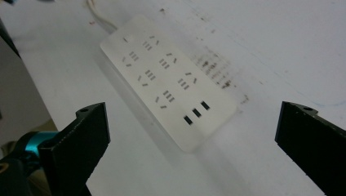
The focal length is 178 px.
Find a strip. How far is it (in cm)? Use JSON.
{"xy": [167, 80], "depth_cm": 23.8}
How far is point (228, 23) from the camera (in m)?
0.287
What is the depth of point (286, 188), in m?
0.202
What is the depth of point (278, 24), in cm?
27.2
